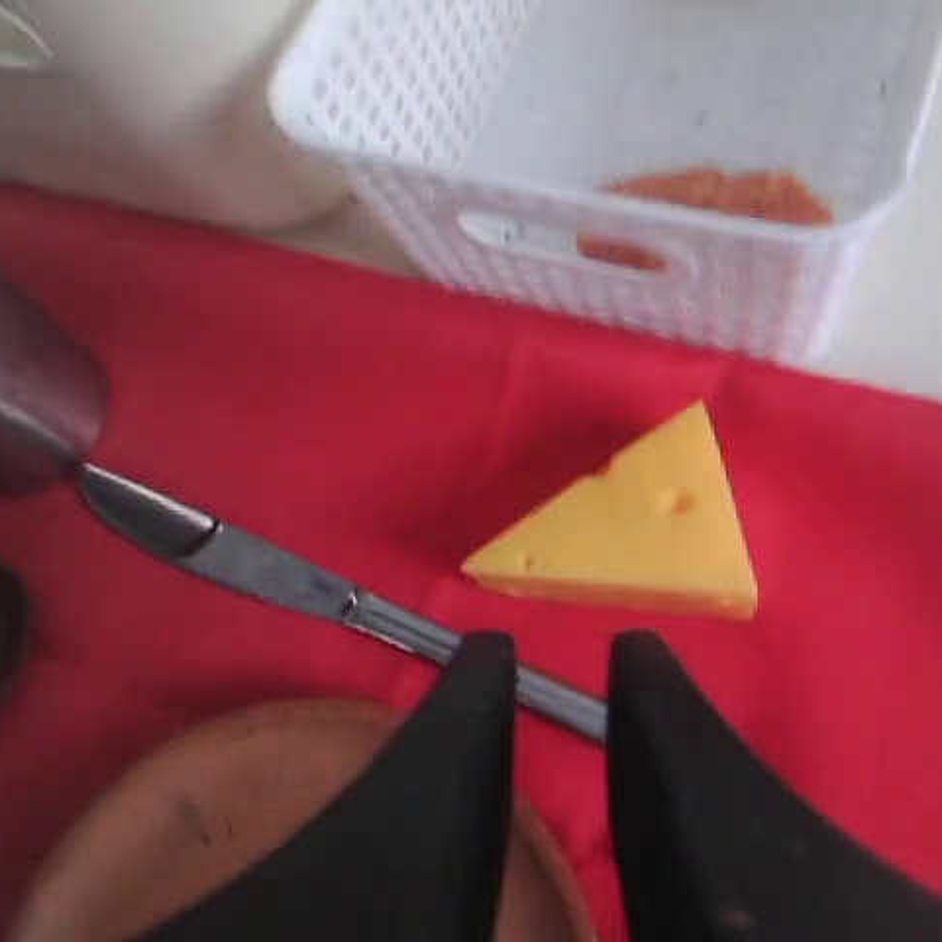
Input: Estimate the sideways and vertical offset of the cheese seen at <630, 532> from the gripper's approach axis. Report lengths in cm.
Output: 1.7 cm right, 2.8 cm down
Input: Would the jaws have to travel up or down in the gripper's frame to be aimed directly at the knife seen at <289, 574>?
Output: down
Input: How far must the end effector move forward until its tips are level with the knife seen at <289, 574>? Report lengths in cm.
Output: around 14.1 cm
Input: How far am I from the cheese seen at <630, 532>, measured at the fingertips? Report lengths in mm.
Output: around 109 mm
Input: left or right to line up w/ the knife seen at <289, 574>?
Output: left
